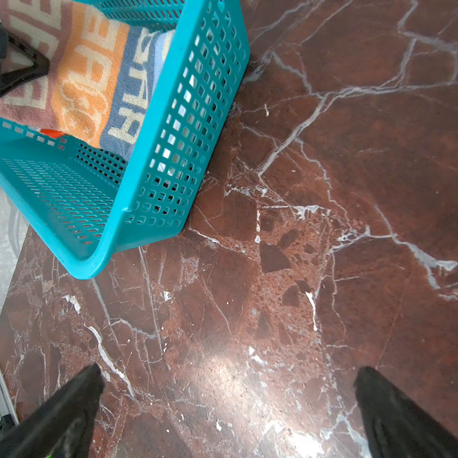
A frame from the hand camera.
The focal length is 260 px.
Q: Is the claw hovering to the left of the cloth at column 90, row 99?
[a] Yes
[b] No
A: b
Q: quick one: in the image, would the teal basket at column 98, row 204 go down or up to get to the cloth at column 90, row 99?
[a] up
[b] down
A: a
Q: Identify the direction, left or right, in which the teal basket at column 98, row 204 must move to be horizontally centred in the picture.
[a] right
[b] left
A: a
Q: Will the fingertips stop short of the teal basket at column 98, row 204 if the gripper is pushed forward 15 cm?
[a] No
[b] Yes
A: b
